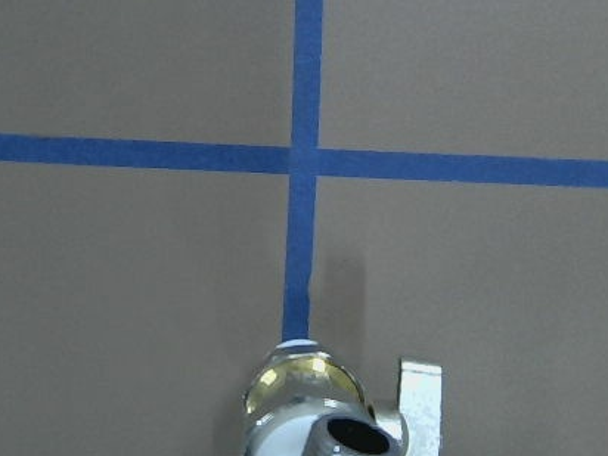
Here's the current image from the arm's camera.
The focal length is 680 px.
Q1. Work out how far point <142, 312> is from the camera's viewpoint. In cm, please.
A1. Somewhere near 25.3 centimetres.

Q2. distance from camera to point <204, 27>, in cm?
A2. The depth is 24.4 centimetres.

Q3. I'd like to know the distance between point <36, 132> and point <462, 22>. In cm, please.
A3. Roughly 15.9 centimetres.

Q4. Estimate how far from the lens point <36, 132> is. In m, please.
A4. That's 0.246 metres.

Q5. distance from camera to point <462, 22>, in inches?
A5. The camera is 9.8 inches from point <462, 22>.

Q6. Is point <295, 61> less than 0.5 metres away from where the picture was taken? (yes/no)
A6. Yes.

